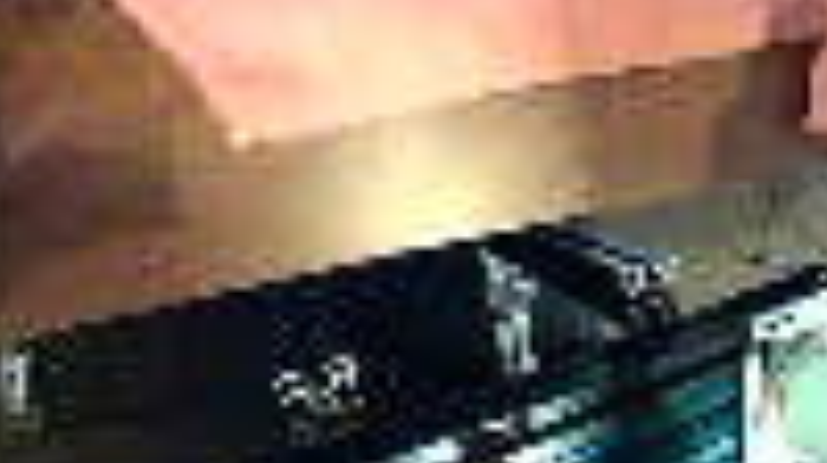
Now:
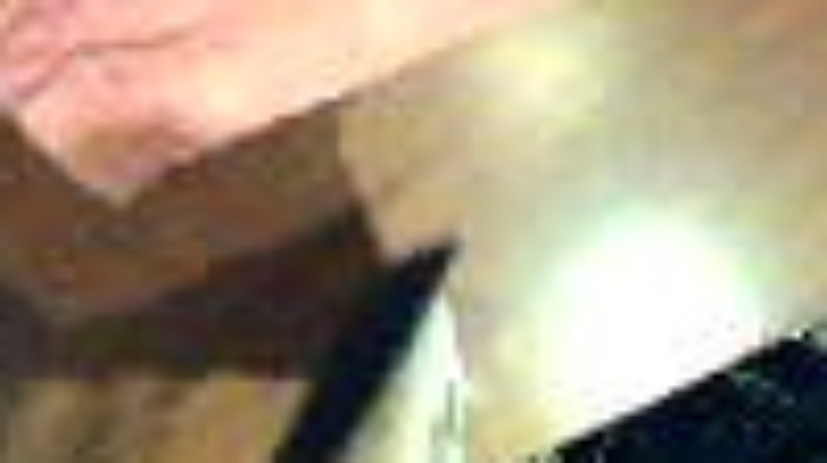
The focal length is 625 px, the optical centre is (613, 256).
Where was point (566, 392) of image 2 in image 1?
[347, 243]
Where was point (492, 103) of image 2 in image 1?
[338, 147]
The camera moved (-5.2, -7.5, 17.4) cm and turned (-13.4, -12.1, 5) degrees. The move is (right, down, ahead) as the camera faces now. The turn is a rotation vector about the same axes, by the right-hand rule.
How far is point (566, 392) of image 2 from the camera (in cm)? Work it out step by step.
Same point in image 1: (347, 243)
Lens distortion: too large to triangulate
Depth by eye ≈ 8.3 cm
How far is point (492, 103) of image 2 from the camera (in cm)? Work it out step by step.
Same point in image 1: (338, 147)
Lens distortion: too large to triangulate
Depth by eye ≈ 6.5 cm
